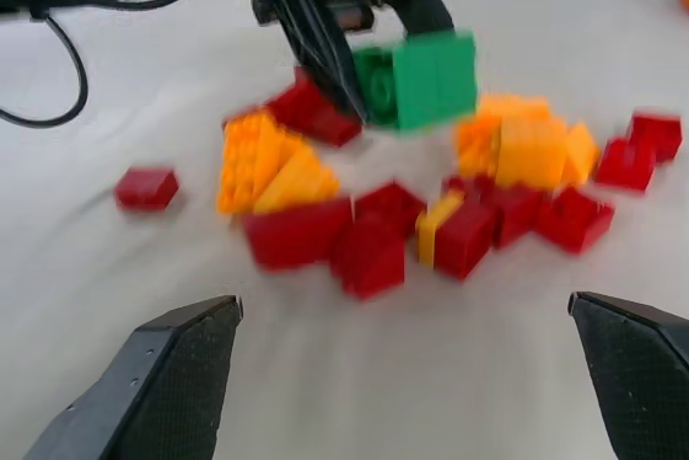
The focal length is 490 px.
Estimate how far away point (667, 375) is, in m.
0.071
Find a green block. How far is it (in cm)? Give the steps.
Pixel: (419, 80)
Opposite edges: (364, 93), (474, 69)
Apparent size = √((474 − 364)² + (93 − 69)²) = 113 px
Actual size ≈ 5.2 cm
Distance = focal length × actual size / apparent size = 490 × 5.2 / 113 = 22.5 cm
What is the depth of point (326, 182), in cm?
28.3
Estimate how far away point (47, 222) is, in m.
0.307
